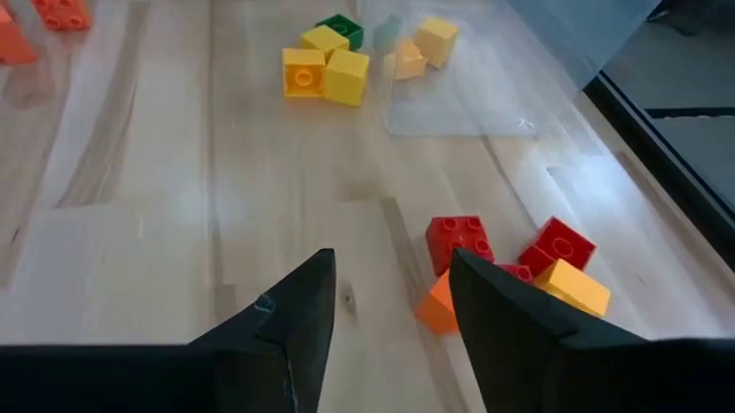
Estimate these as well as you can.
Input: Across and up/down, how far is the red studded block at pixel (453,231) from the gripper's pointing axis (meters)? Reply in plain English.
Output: To line the gripper up with the red studded block at pixel (453,231) in its own frame, it should move 0.041 m to the right and 0.038 m down.
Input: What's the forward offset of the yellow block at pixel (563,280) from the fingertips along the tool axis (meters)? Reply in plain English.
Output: The axial distance from the jaws to the yellow block at pixel (563,280) is 0.081 m.
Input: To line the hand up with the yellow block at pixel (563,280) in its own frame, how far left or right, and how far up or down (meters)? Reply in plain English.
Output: The sideways and vertical offset from the gripper's axis to the yellow block at pixel (563,280) is 0.098 m to the right and 0.055 m down.
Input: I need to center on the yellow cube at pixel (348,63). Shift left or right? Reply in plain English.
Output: With the gripper as reference, the yellow cube at pixel (348,63) sits to the left.
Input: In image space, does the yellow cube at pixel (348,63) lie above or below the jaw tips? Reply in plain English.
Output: In the image, the yellow cube at pixel (348,63) is above the jaw tips.
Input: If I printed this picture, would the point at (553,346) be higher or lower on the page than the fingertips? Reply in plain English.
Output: In the picture, the point at (553,346) appears lower than the fingertips.
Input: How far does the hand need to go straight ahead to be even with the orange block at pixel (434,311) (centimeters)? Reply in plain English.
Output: Ignoring sideways offset, the orange block at pixel (434,311) is ahead of the fingertips along the tool axis by 6.8 cm.
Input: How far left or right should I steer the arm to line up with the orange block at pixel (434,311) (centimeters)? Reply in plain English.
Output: The off-center distance of the orange block at pixel (434,311) from the gripper centerline is 2.5 cm to the right.
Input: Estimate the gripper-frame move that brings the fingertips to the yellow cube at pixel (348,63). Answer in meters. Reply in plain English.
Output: The hand-frame displacement from the fingertips to the yellow cube at pixel (348,63) is 0.025 m to the left, 0.057 m up and 0.219 m forward.
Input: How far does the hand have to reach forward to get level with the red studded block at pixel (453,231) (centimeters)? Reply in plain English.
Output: In the gripper's forward direction, the gap from the tips to the red studded block at pixel (453,231) measures 10.9 cm.
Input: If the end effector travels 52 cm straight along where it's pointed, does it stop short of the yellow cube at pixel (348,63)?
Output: no
